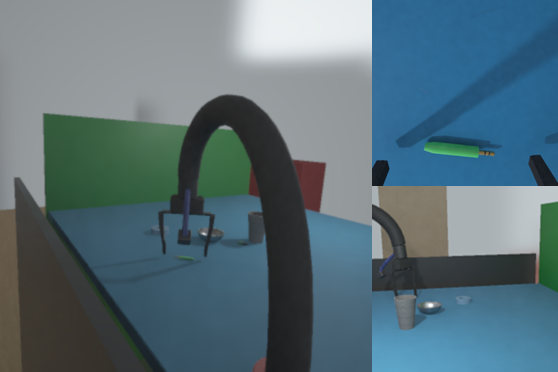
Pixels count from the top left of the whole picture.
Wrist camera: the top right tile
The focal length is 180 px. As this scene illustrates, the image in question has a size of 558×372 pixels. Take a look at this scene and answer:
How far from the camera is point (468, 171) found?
0.169m

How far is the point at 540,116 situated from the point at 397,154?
11.7cm

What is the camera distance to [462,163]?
16.1 centimetres

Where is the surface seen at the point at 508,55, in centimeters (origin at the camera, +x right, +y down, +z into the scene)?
(2.5, -2.1, 10.5)

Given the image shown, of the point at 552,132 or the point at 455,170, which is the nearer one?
the point at 552,132

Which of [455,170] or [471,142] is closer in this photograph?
[471,142]

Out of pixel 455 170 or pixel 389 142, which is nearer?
pixel 389 142

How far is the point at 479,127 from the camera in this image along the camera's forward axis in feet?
0.447

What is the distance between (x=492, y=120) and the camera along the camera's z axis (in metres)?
0.133

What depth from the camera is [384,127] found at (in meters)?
0.133

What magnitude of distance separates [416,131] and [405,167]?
0.156 ft

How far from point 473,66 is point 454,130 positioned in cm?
5.5

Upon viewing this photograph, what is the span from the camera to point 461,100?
122 millimetres

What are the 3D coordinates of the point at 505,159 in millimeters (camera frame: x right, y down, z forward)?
(36, 58, 160)

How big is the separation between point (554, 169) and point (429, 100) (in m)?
0.136

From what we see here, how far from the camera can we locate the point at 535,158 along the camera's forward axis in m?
0.137

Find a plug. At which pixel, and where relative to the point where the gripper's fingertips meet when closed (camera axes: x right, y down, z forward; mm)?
(455, 149), offset (-3, -10, -1)

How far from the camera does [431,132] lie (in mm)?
138
